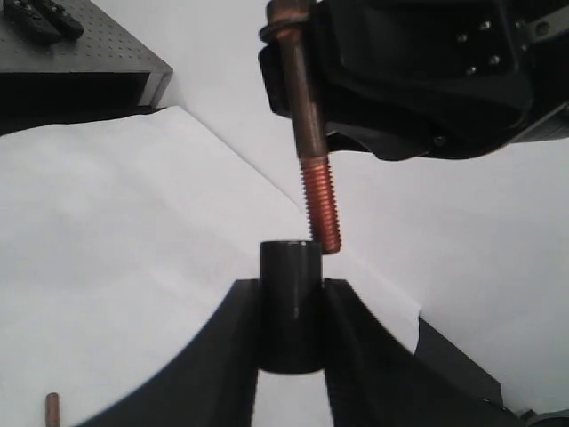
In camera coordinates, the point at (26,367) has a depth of 352 millimetres.
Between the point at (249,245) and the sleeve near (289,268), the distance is 538 millimetres.
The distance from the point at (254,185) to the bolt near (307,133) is 667 millimetres.
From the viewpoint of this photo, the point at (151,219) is 568 millimetres away.
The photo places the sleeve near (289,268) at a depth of 113 millimetres.
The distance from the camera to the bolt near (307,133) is 128 millimetres.
